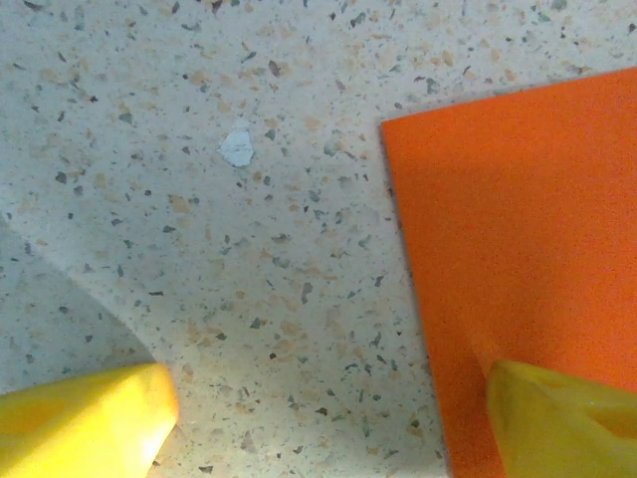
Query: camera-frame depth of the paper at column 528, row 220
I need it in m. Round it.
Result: 0.09 meters
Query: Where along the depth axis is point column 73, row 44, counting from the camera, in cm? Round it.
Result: 8 centimeters
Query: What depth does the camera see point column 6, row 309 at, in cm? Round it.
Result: 9 centimeters
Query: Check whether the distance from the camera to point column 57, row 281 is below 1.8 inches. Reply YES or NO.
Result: NO
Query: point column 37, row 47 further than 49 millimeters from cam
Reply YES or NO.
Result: YES
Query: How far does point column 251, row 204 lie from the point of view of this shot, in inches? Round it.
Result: 4 inches
